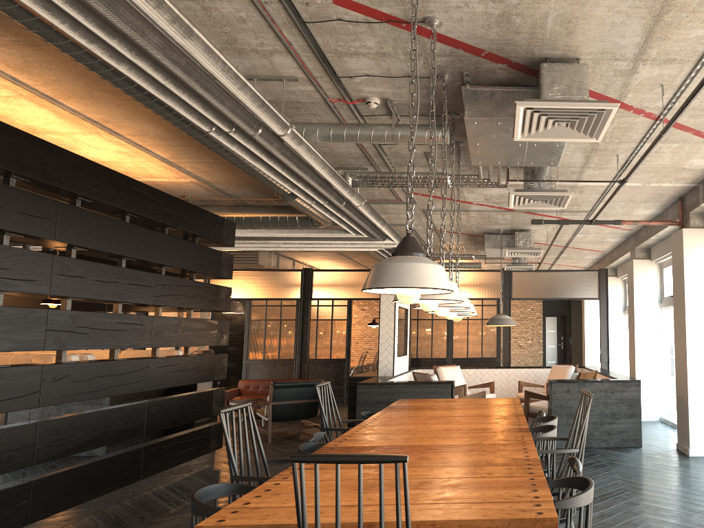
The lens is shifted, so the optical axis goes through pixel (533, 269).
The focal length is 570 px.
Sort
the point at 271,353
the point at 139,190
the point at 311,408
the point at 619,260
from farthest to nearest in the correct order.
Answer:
the point at 271,353
the point at 619,260
the point at 311,408
the point at 139,190

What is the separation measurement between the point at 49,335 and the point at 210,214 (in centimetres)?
247

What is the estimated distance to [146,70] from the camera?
2884 millimetres

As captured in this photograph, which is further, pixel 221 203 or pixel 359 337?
pixel 359 337

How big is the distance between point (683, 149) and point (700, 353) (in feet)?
8.54

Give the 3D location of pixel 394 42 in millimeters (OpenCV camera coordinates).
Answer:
(-824, -1337, 3371)

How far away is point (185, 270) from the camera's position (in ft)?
19.2

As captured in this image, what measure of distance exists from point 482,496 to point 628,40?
2.62 m

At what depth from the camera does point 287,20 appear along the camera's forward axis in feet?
10.3

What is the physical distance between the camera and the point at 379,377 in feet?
26.0

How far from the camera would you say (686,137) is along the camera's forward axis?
4.99 metres

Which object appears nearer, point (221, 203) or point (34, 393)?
point (34, 393)

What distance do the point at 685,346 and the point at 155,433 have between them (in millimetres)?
5555

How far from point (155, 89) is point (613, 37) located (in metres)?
2.56

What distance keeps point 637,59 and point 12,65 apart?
3.96 metres

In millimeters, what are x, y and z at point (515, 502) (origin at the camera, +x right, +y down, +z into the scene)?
(-62, 827, 2030)

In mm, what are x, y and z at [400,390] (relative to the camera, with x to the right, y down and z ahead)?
(-1639, 1497, 7074)

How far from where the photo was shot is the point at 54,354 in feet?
15.2

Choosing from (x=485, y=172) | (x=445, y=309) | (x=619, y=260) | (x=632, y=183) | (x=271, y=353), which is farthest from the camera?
(x=271, y=353)

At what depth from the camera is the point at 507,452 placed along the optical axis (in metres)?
2.94

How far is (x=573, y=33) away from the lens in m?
3.27

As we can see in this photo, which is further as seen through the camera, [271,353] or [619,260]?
[271,353]

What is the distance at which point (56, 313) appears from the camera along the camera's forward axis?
13.4 feet
